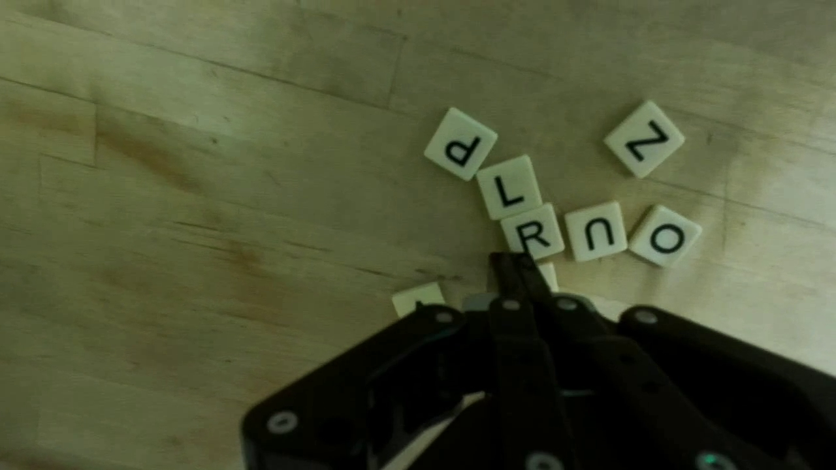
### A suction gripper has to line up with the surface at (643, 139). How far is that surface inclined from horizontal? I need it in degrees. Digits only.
0

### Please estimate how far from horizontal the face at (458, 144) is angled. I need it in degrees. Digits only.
0

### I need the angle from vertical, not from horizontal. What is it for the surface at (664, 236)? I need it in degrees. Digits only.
90

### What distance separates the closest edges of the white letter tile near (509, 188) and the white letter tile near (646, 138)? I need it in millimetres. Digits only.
25

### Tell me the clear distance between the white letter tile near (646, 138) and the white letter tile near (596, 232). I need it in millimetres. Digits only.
11

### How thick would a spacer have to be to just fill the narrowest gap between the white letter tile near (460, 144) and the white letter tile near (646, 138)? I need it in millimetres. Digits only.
36

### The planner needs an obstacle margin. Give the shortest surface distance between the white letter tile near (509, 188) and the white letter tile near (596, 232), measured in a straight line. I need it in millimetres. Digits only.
10

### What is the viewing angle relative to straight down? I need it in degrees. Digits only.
20

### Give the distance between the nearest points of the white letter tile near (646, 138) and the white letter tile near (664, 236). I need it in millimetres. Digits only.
13

